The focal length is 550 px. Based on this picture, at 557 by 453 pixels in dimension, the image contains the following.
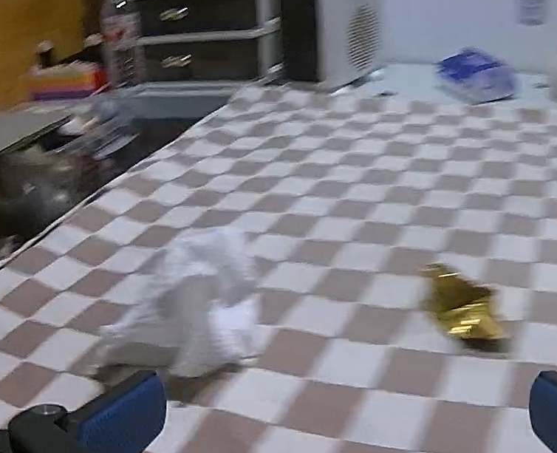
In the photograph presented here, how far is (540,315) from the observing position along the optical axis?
1.155 ft

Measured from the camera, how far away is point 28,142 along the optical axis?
858 millimetres

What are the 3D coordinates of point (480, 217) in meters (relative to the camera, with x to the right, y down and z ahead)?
(0.184, -0.009, 0.483)

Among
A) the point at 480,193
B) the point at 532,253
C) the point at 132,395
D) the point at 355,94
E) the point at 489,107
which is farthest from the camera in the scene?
the point at 355,94

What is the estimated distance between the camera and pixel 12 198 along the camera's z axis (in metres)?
0.899

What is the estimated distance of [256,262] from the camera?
0.454 m

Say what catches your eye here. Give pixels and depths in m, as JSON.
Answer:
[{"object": "checked tablecloth", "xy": [497, 189], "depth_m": 0.527}, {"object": "crumpled white tissue", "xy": [202, 307], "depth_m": 0.318}, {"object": "gold foil wrapper", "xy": [464, 311], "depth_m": 0.347}]

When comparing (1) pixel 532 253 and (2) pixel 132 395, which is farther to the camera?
(1) pixel 532 253

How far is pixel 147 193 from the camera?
1.917 ft

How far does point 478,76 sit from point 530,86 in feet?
0.521

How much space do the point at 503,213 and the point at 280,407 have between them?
0.977 ft

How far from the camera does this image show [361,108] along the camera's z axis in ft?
2.595

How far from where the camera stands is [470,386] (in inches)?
12.00

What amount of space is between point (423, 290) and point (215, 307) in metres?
0.153

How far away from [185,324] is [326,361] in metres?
0.092

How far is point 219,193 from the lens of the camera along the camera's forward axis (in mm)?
579

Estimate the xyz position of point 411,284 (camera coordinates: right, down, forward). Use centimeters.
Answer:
(9.9, 4.4, 40.3)

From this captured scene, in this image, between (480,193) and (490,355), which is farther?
(480,193)
